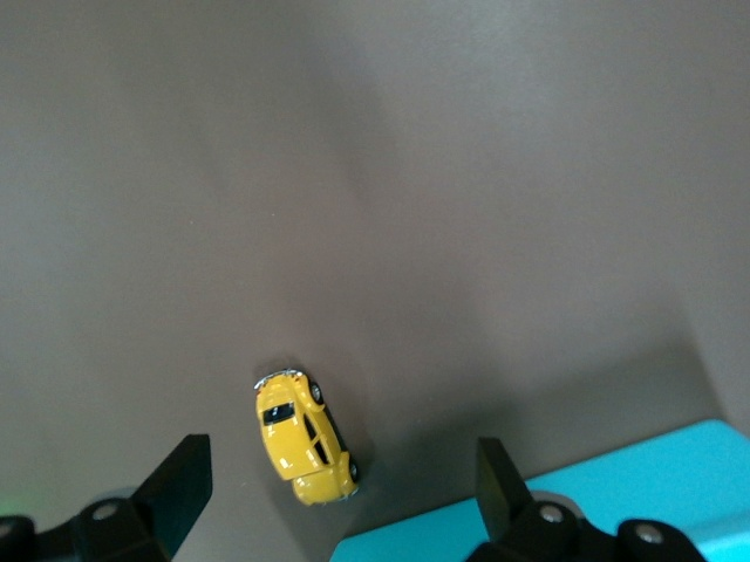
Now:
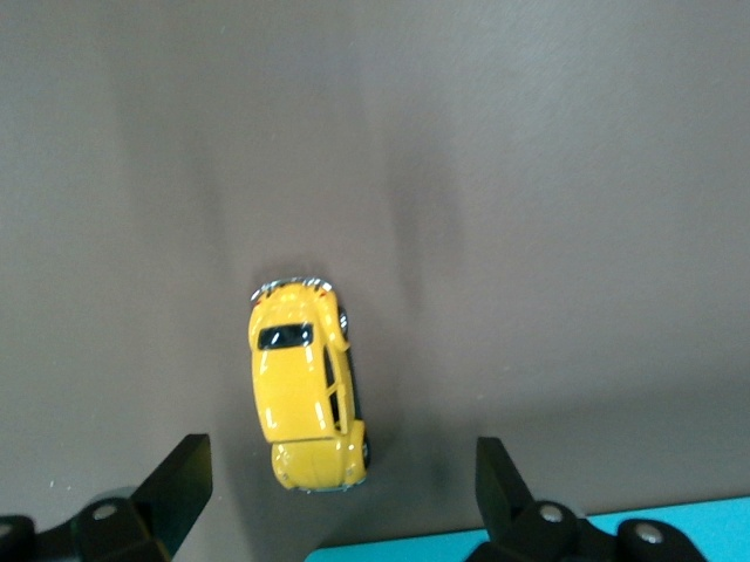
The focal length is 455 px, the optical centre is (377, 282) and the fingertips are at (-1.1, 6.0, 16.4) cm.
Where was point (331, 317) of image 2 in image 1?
[305, 393]
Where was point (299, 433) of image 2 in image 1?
[303, 471]
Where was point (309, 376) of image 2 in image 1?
[299, 435]
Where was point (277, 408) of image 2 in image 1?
[284, 460]
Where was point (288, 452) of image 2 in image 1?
[303, 482]
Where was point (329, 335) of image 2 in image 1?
[306, 405]
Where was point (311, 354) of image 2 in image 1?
[296, 421]
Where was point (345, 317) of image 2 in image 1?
[317, 388]
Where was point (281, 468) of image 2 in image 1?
[301, 493]
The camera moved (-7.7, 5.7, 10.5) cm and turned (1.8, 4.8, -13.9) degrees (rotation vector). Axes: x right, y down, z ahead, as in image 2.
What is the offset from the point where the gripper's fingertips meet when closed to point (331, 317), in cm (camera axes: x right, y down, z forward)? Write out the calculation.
Match in image 1: (305, 393)
Lens distortion: small
Without the rotation = (305, 393) rotated by (-1.8, -4.8, 13.9) degrees = (238, 385)
Disparity in x = 238 − 331 = -93 px
Pixels from centre = 238 − 377 = -139 px
Depth = (focal length × move right − pixels from centre × move ahead) ÷ disparity = (455 × (-7.7) − (-139) × 10.5) ÷ (-93) = (-3503.5 − (-1459.5)) ÷ (-93) = -2044 ÷ (-93) = 22.0 cm
Right of the camera = (x − centre x) × depth ÷ focal length = (331 − 377) × 22.0 ÷ 455 = -2.2 cm
Down from the camera = (y − centre y) × depth ÷ focal length = (317 − 282) × 22.0 ÷ 455 = 1.7 cm
Offset = (right, down, depth) − fingertips = (-2.2, 1.7, 22.0) − (-1.1, 6.0, 16.4) = (-1.1, -4.3, 5.6) cm
Between the fingers? no
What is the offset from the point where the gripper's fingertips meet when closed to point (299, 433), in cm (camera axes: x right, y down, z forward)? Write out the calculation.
Match in image 1: (303, 471)
Lens distortion: small
Without the rotation = (303, 471) rotated by (-1.8, -4.8, 13.9) degrees = (215, 463)
Disparity in x = 215 − 299 = -84 px
Pixels from centre = 215 − 377 = -162 px
Depth = (focal length × move right − pixels from centre × move ahead) ÷ disparity = (455 × (-7.7) − (-162) × 10.5) ÷ (-84) = (-3503.5 − (-1701)) ÷ (-84) = -1802.5 ÷ (-84) = 21.5 cm
Right of the camera = (x − centre x) × depth ÷ focal length = (299 − 377) × 21.5 ÷ 455 = -3.7 cm
Down from the camera = (y − centre y) × depth ÷ focal length = (433 − 282) × 21.5 ÷ 455 = 7.1 cm
Offset = (right, down, depth) − fingertips = (-3.7, 7.1, 21.5) − (-1.1, 6.0, 16.4) = (-2.6, 1.1, 5.1) cm
Between the fingers? no
